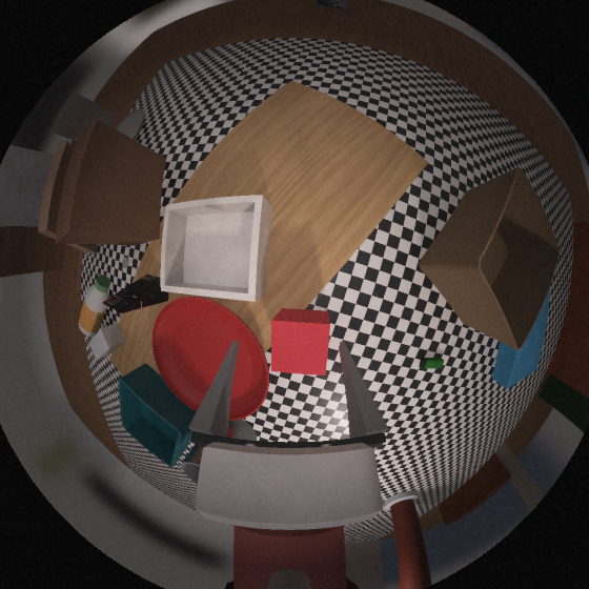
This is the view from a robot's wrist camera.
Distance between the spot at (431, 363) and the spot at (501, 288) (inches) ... 5.8
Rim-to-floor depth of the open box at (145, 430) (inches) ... 2.4
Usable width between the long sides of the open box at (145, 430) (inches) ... 5.1
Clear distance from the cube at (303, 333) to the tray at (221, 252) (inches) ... 0.9
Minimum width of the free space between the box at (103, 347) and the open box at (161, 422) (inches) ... 2.4
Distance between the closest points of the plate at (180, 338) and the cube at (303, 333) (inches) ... 0.6
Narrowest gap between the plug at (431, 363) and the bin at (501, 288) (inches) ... 2.2
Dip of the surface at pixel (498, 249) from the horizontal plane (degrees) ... 0
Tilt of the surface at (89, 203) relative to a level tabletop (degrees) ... 90
